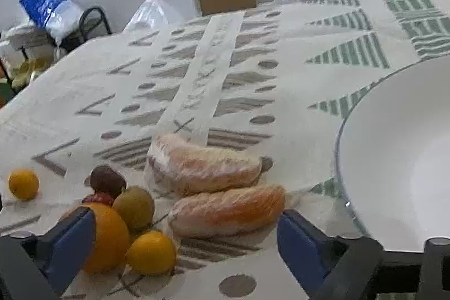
Query: Imagine someone sliding the white plate @ (417, 176) over to the small orange fruit @ (152, 252). Right or left, in the image?
A) right
B) left
Result: B
Query: Should the white plate @ (417, 176) go down or up in the frame in order to reach the small orange fruit @ (152, 252)?
A) up
B) down
Result: B
Query: From this view, does the small orange fruit @ (152, 252) appear narrower than 5cm?
A) No
B) Yes
Result: B
